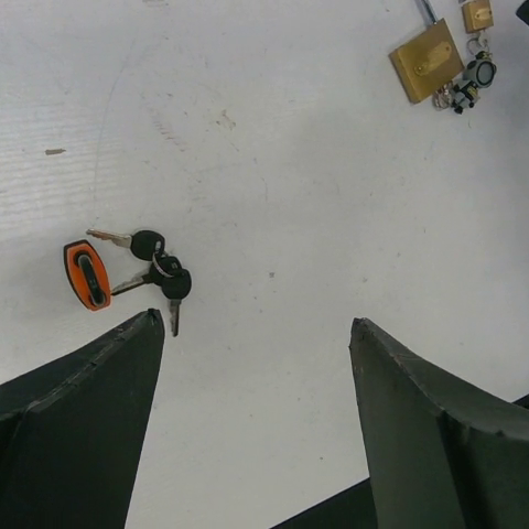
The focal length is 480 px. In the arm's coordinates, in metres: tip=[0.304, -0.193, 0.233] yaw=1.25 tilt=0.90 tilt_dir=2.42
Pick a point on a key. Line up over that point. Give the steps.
Key: pixel (144, 243)
Spot straight below the gripper: (132, 270)
Error right in the picture ≈ 0.008 m
Error up in the picture ≈ 0.021 m
Picture right, in the arm's axes = (cos(yaw), sin(yaw)) = (cos(1.25), sin(1.25)) = (0.315, 0.949)
Picture up, in the arm's axes = (-sin(yaw), cos(yaw)) = (-0.949, 0.315)
Move = error right × picture right + error up × picture up = 0.008 × (0.315, 0.949) + 0.021 × (-0.949, 0.315) = (-0.017, 0.014) m
Goal = tip + move = (0.304, -0.193) + (-0.017, 0.014) = (0.287, -0.179) m
Length of the move = √((-0.017)² + 0.014²) = 0.022 m
Already lined up (within 0.02 m)? 0.022 ≥ 0.02, so no
